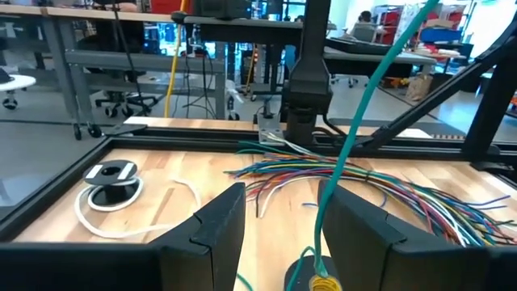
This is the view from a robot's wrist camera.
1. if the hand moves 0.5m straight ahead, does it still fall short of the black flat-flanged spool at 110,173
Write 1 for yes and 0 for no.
0
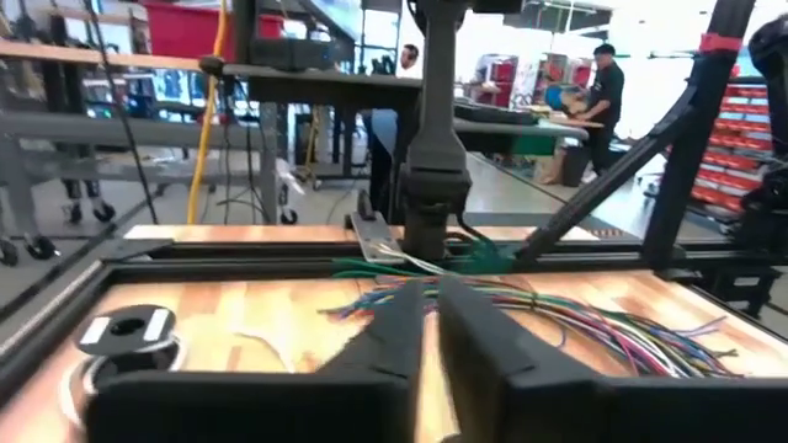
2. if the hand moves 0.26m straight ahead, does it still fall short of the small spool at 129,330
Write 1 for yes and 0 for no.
0
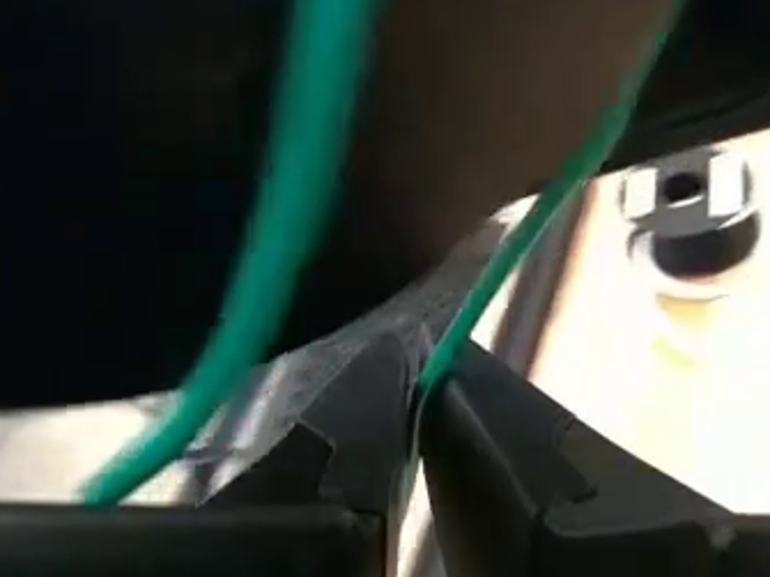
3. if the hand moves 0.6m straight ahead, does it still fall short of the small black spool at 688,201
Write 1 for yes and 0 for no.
0
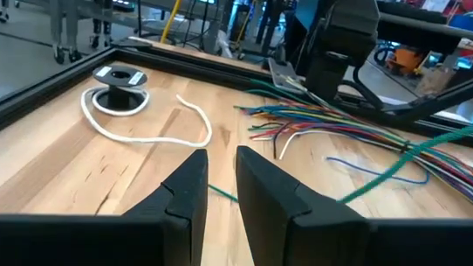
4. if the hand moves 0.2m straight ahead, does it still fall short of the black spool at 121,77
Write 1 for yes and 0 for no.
1
